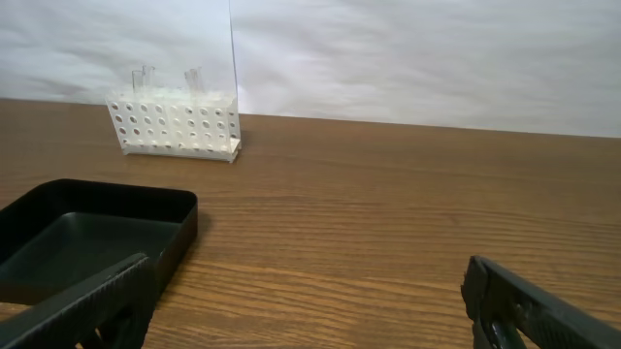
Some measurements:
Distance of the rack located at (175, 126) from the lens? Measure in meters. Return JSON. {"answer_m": 0.454}
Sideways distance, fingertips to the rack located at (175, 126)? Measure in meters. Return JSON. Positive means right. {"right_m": -0.199}
